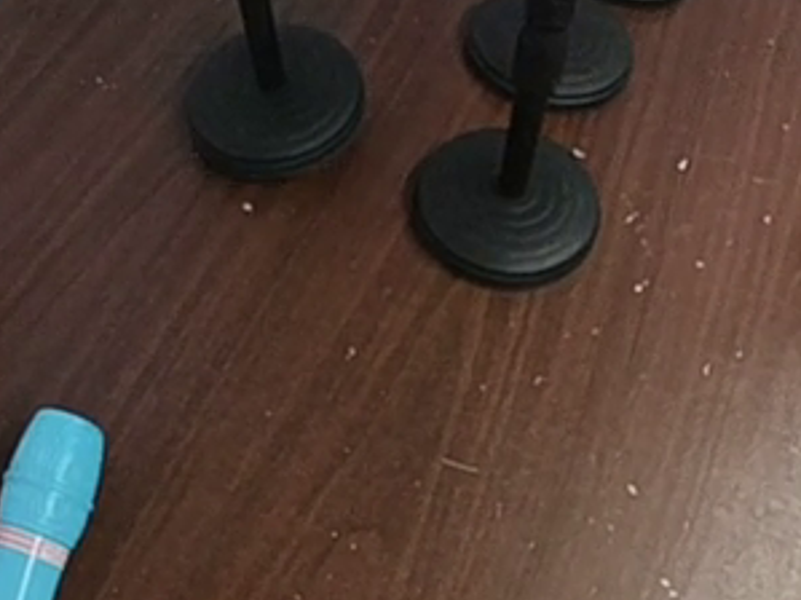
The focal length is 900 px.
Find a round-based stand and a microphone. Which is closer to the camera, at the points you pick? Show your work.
Round-based stand: pixel (253, 135), depth ≈ 52.7 cm
Microphone: pixel (49, 488), depth ≈ 38.1 cm
Comparison: 38.1 < 52.7
Closer to the camera: microphone
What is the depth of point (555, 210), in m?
0.513
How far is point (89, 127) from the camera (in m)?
0.546
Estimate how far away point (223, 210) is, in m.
0.517
